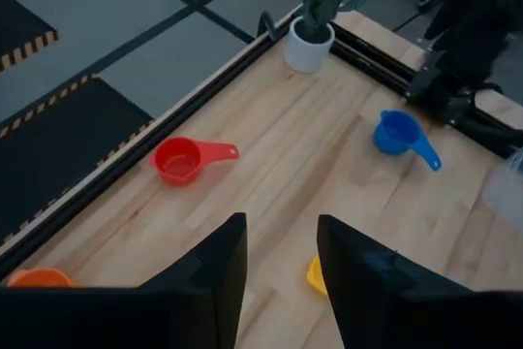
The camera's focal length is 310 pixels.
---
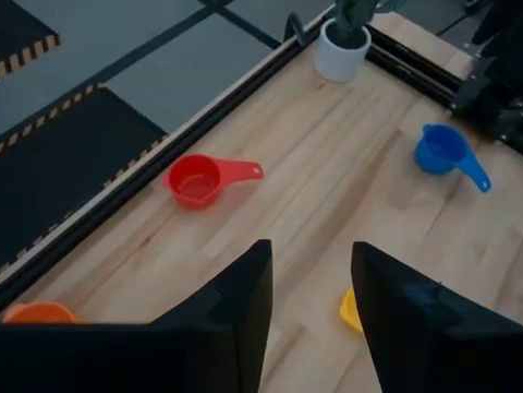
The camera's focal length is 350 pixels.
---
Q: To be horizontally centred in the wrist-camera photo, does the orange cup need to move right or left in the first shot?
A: right
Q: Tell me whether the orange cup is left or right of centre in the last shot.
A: left
